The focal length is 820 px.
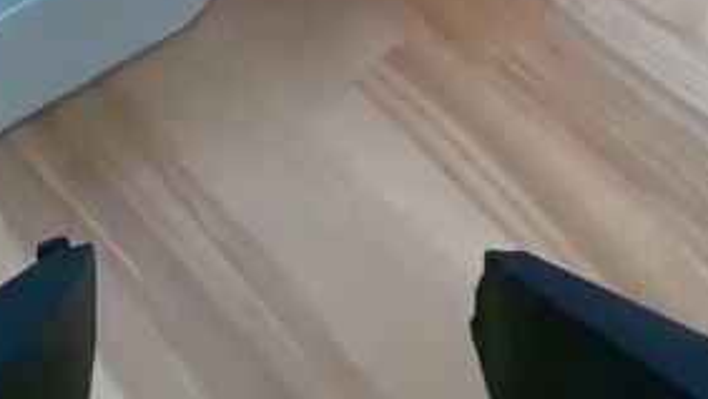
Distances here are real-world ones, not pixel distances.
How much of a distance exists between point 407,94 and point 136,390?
0.112 meters

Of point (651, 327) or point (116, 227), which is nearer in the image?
point (651, 327)

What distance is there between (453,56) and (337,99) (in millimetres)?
36

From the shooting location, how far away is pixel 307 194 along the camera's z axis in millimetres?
230

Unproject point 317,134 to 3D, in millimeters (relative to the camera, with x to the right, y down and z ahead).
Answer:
(-11, -19, 237)

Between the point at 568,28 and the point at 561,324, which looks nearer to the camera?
the point at 561,324

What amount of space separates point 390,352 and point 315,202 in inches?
1.79

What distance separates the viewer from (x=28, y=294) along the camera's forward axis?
0.279 feet

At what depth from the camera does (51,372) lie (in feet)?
0.268

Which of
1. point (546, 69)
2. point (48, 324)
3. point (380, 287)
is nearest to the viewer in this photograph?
point (48, 324)

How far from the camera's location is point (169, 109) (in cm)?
24.5

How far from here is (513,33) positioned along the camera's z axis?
0.245 meters

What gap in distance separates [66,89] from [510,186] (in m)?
0.134

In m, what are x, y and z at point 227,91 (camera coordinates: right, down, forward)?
(-0.039, -0.033, 0.245)

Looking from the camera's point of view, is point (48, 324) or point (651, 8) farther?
point (651, 8)

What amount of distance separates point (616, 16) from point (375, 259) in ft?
0.326

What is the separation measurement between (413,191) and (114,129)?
0.092m

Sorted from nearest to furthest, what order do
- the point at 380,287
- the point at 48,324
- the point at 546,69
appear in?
the point at 48,324, the point at 380,287, the point at 546,69

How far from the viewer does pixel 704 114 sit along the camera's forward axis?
0.756 ft

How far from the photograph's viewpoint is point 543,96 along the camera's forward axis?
0.774ft

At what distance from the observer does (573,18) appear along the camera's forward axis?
0.245 m

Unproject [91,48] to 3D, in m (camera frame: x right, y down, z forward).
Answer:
(-0.078, -0.045, 0.234)

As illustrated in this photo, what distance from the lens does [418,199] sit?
228 millimetres
